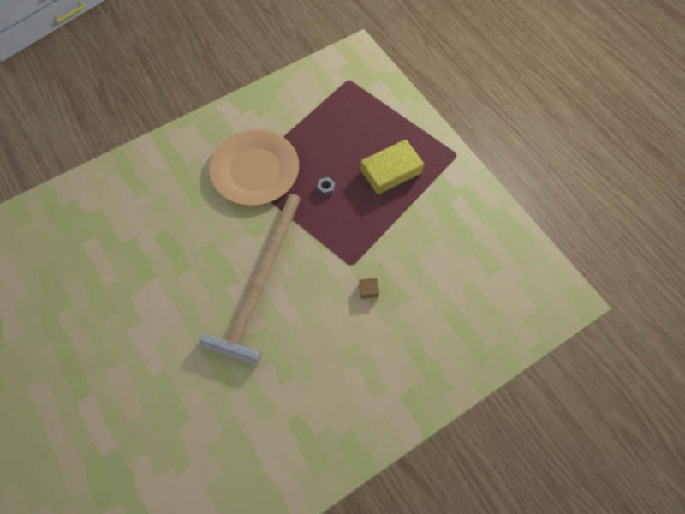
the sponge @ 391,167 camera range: 1127 millimeters
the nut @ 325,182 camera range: 1148 millimeters
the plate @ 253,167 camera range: 1166 millimeters
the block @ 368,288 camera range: 1040 millimeters
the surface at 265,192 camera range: 1136 millimeters
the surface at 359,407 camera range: 972 millimeters
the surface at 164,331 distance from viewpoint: 1025 millimeters
